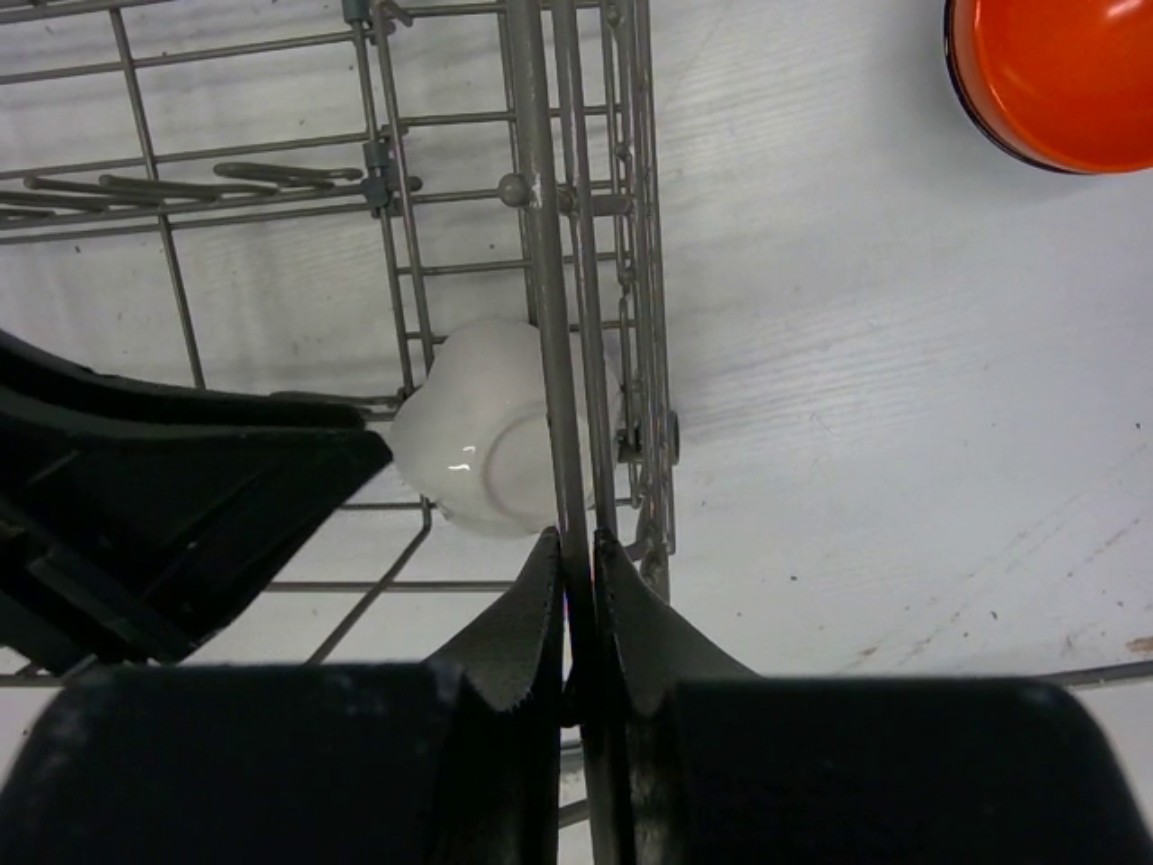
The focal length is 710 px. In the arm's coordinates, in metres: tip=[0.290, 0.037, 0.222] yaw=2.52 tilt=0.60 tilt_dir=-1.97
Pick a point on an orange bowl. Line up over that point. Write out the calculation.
Orange bowl: at (1063, 74)
Going straight down, the gripper lands at: (653, 359)
Offset right in the image ≈ 0.148 m
Offset up in the image ≈ 0.115 m
Image right, in the arm's axes = (cos(yaw), sin(yaw)) = (cos(2.52), sin(2.52)) = (-0.813, 0.582)
Image up, in the arm's axes = (-sin(yaw), cos(yaw)) = (-0.582, -0.813)
Move = offset right · image right + offset up · image up = 0.148 · (-0.813, 0.582) + 0.115 · (-0.582, -0.813) = (-0.187, -0.007) m
New position = tip + move = (0.290, 0.037) + (-0.187, -0.007) = (0.103, 0.030) m
Distance to move = √((-0.187)² + (-0.007)²) = 0.187 m
Already lined up (within 0.02 m)? 0.187 ≥ 0.02, so no
